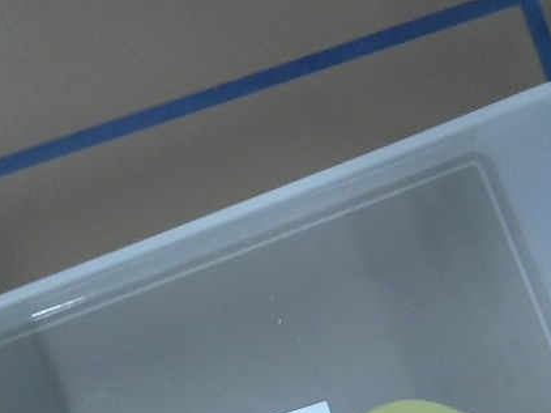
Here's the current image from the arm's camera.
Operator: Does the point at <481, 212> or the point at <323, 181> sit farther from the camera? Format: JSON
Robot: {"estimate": "point at <481, 212>"}
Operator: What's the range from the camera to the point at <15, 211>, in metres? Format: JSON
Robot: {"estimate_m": 0.326}
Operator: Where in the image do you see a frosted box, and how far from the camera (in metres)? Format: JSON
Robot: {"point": [263, 204], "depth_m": 0.215}
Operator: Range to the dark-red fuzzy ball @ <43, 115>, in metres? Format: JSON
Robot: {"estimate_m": null}
